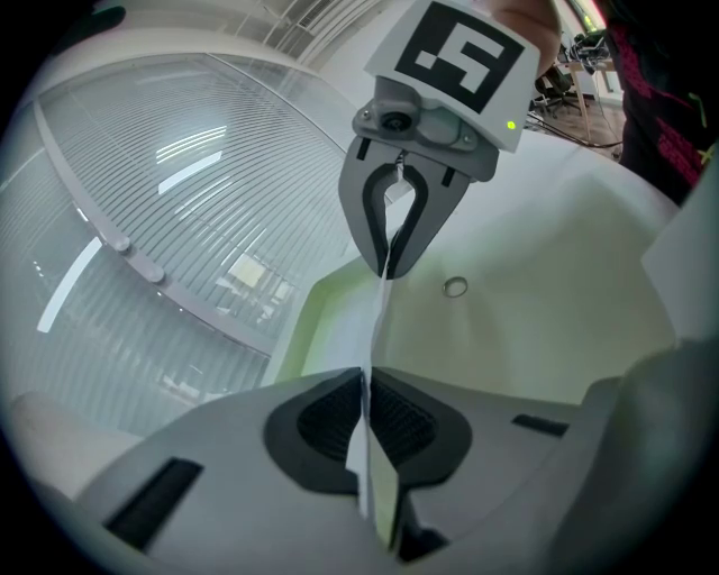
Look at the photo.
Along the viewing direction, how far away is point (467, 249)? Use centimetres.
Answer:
I'd estimate 16.4 centimetres.
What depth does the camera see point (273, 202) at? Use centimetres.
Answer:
It's 38.8 centimetres away.
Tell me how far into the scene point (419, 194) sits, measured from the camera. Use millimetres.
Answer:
Estimated at 111 millimetres.
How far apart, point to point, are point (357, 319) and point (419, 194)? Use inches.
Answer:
Roughly 6.2 inches in a straight line.
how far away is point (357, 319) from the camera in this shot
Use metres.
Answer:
It's 0.215 metres away.
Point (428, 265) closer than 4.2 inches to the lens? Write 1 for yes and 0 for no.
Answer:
0
